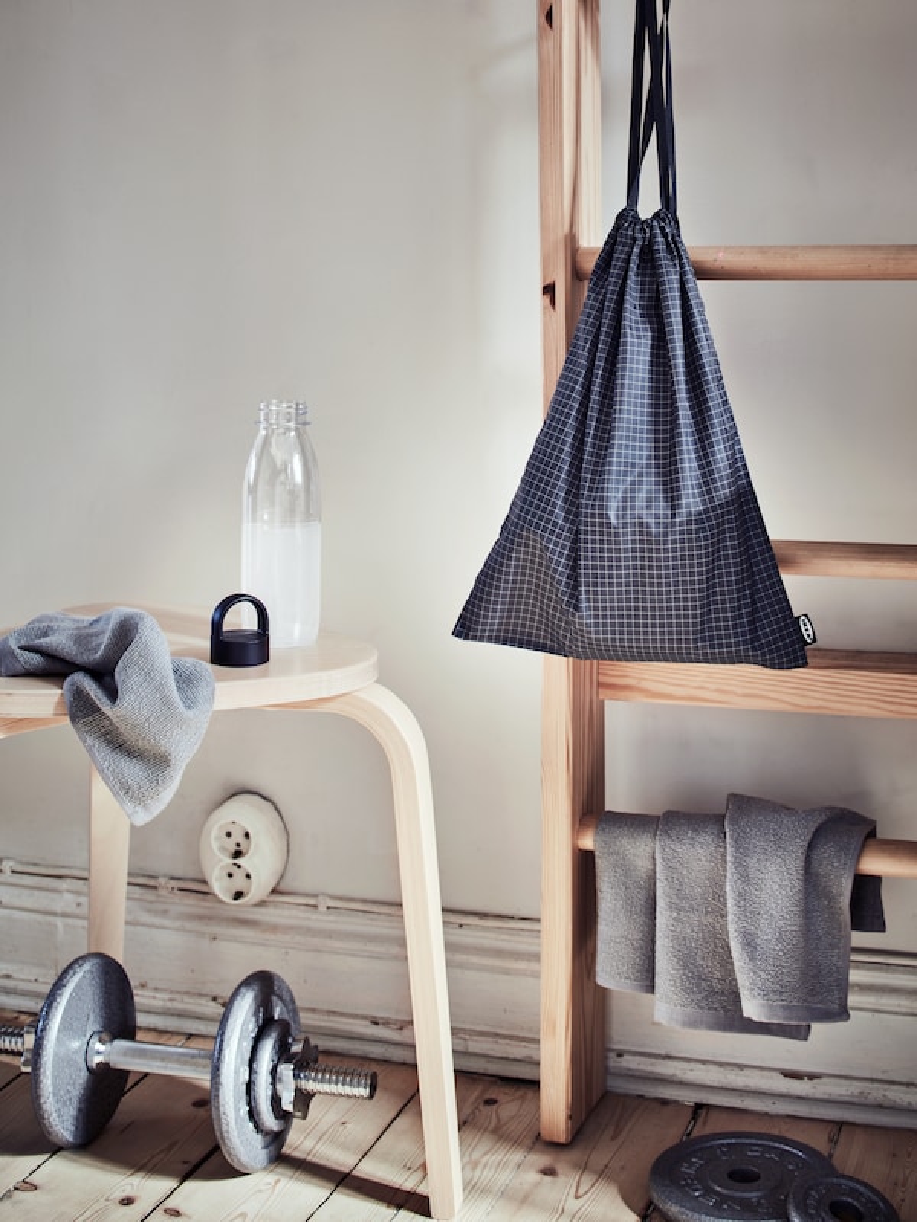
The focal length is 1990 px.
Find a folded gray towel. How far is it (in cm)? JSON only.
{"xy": [735, 914], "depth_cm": 182.2}
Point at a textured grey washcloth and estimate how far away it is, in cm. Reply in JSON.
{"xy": [797, 908], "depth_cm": 181.5}
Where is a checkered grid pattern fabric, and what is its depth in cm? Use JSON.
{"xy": [638, 491], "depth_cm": 173.3}
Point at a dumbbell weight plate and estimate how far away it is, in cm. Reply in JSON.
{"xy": [251, 1073], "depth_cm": 185.0}
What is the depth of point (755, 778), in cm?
199.8
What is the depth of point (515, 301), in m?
2.02
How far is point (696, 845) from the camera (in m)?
1.86
